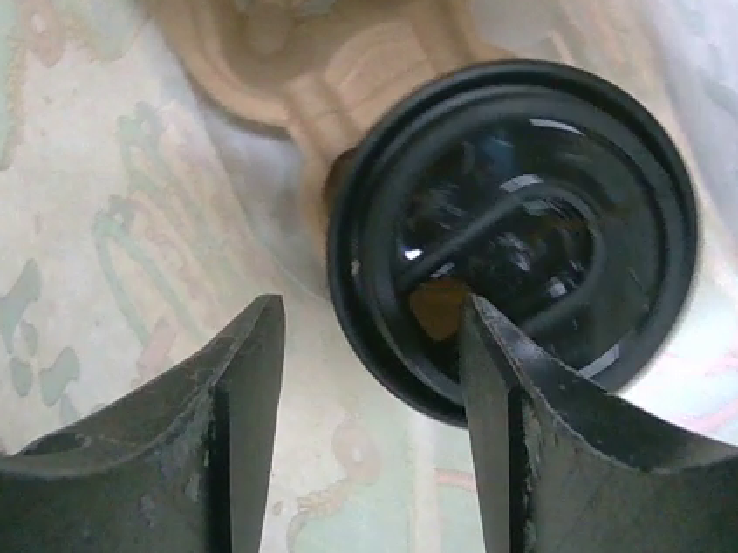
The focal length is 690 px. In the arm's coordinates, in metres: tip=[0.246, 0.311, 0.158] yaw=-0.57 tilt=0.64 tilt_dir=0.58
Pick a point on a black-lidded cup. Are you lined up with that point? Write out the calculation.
Black-lidded cup: pixel (515, 238)
Going straight down, the gripper lands at: (363, 302)
Error right in the image ~ 0.035 m
Error up in the image ~ 0.014 m
Image right, in the arm's axes = (cos(yaw), sin(yaw)) = (cos(-0.57), sin(-0.57)) = (0.842, -0.540)
Image up, in the arm's axes = (-sin(yaw), cos(yaw)) = (0.540, 0.842)
Move = error right * image right + error up * image up = 0.035 * (0.842, -0.540) + 0.014 * (0.540, 0.842) = (0.037, -0.007) m
Target = tip + move = (0.246, 0.311) + (0.037, -0.007) = (0.283, 0.304) m
Distance to move = sqrt(0.037**2 + (-0.007)**2) = 0.038 m
Lined up (within 0.02 m)? 0.038 >= 0.02, so no
